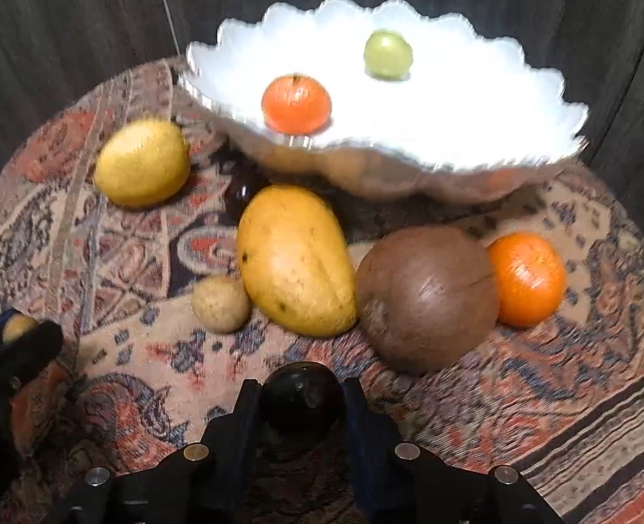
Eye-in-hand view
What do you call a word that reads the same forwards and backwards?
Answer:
A palindrome
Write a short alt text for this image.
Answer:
A black gripper holds a dark round object near assorted fruit and a scalloped white bowl on a patterned cloth.
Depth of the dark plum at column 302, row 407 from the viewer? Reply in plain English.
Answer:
The dark plum at column 302, row 407 is at a depth of 0.10 meters.
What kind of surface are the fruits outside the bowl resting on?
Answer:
They are resting on a cloth with an ornate, multicoloured pattern.
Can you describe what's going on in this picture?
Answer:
A black gripper is holding a dark, shiny round object above a patterned cloth. Various fruits, including a yellow mango-like one, a large brown round one and an orange one, are spread out nearby. Behind them is a scalloped white bowl with a small orange fruit and a green one inside.
